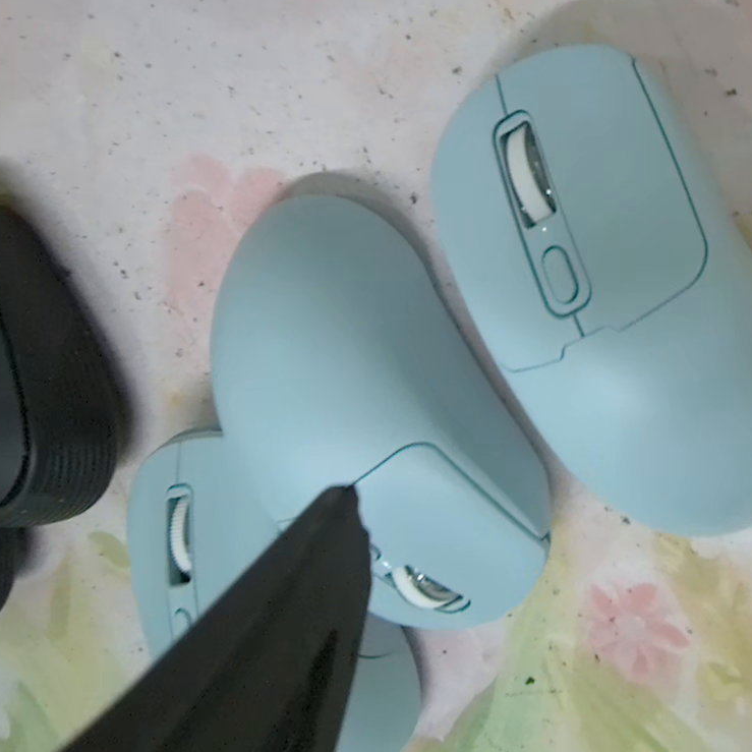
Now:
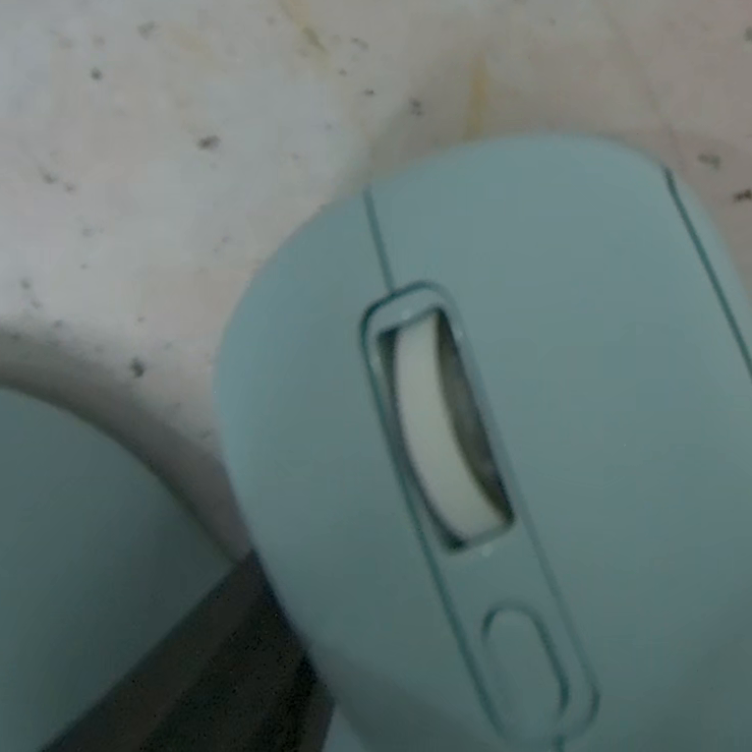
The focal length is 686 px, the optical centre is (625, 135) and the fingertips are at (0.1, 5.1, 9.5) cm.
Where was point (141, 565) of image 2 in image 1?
[411, 294]
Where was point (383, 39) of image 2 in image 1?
[541, 12]
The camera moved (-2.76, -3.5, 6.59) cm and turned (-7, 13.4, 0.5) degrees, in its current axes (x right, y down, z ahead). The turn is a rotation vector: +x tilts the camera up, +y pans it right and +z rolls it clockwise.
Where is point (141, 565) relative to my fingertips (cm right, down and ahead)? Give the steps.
In image 1: (411, 294)
Lens distortion: small
Corrected for the turn = (411, 294) rotated by (7, -13.4, -0.5) degrees = (226, 222)
Parallax in y = 222 − 565 = -343 px
Pixels from centre = 222 − 135 = 87 px
Depth = (focal length × move down − pixels from centre × move ahead) / parallax = (686 × (-3.5) − 87 × 6.59) / (-343) = (-2401 − 573.33) / (-343) = -2974.33 / (-343) = 8.7 cm
Right of the camera ≈ -6.1 cm
Down from the camera ≈ 5.1 cm
Offset = (right, down, depth) − fingertips = (-6.1, 5.1, 8.7) − (0.1, 5.1, 9.5) = (-6.2, 0.0, -0.8) cm
Would the fingertips close on that exact spot? no
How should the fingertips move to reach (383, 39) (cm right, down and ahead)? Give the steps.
In image 1: (541, 12)
Lens distortion: small, but non-square pixels can throw off triangulation
Depth ≈ 8.2 cm
Right of the camera = (x − centre x) × depth / focal length = (383 − 625) × 8.2 / 686 = -2.9 cm
Down from the camera = (y − centre y) × depth / focal length = (39 − 135) × 8.2 / 686 = -1.1 cm
Offset = (right, down, depth) − fingertips = (-2.9, -1.1, 8.2) − (0.1, 5.1, 9.5) = (-3.0, -6.2, -1.3) cm
Would the fingertips close on that exact spot? no
